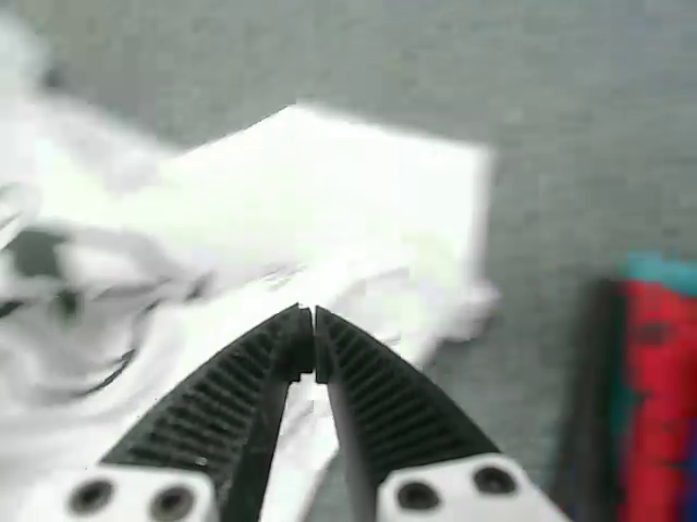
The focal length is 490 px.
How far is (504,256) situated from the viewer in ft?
0.709

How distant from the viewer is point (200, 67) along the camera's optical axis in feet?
0.730

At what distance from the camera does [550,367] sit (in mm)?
211

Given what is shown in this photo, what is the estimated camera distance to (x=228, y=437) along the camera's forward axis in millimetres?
86

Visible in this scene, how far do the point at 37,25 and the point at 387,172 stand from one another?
0.560ft

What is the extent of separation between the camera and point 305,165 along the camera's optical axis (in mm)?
218

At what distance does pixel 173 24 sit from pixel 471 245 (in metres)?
0.166

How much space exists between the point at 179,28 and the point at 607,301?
0.224 m

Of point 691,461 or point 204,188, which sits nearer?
point 691,461

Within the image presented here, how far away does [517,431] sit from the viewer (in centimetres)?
20.8

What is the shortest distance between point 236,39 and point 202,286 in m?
0.113

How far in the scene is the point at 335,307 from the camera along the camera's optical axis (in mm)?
210

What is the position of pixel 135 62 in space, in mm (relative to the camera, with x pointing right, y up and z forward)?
(-93, 86, 222)

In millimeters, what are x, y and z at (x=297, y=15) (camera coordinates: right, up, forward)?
(-21, 109, 227)

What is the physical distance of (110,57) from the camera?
8.73 inches

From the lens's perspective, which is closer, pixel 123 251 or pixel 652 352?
pixel 652 352

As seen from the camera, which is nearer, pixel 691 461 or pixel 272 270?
pixel 691 461

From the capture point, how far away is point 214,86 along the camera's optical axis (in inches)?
8.73

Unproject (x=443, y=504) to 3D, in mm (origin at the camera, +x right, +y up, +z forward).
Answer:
(15, -36, 72)

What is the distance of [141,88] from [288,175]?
76 millimetres

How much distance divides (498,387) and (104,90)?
214mm
